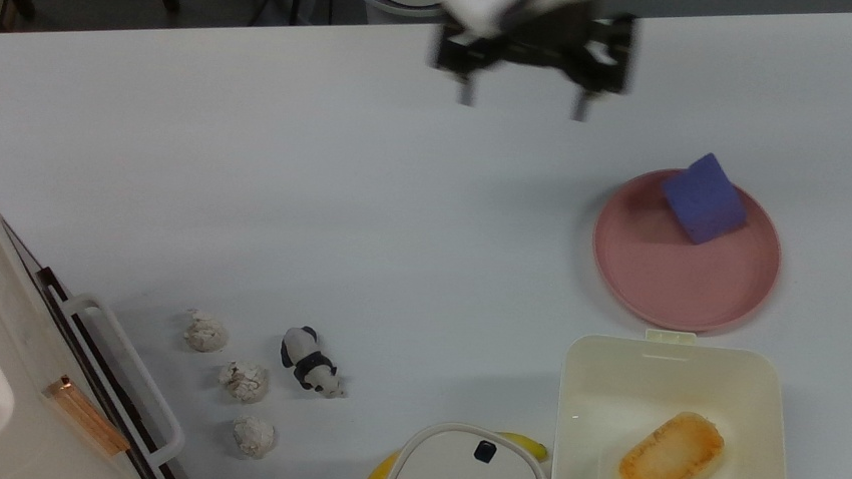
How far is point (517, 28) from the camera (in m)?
0.598
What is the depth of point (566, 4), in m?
0.574
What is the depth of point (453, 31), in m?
0.642
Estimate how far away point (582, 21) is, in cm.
60.1
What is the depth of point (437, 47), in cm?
66.1
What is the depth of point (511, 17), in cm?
59.3
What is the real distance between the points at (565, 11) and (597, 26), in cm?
6.4
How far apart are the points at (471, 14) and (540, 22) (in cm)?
7.7
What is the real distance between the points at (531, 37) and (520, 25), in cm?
1.2
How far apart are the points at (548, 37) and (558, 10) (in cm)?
2.6
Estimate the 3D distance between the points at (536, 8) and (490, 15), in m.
0.057
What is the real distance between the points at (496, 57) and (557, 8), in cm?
8.8
